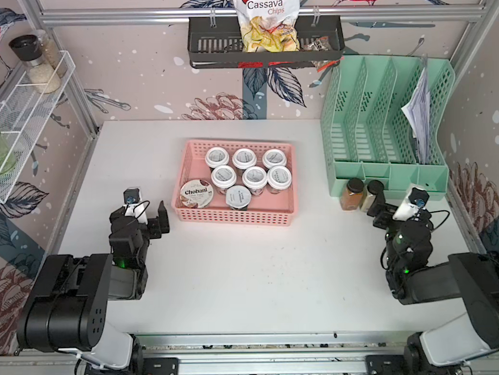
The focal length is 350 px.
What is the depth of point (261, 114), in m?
1.250
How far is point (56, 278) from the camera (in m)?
0.491
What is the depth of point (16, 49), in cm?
79.7
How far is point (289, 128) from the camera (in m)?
1.244
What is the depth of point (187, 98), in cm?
120.7
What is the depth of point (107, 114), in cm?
124.2
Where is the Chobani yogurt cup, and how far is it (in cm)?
(196, 193), 99.4 cm
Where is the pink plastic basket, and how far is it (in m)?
(222, 181), 0.993 m
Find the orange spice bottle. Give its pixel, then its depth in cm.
(348, 201), 97.7 cm
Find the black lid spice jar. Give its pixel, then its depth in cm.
(28, 47), 79.6 cm
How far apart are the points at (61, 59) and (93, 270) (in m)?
0.611
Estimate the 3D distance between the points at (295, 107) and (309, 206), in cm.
38.9
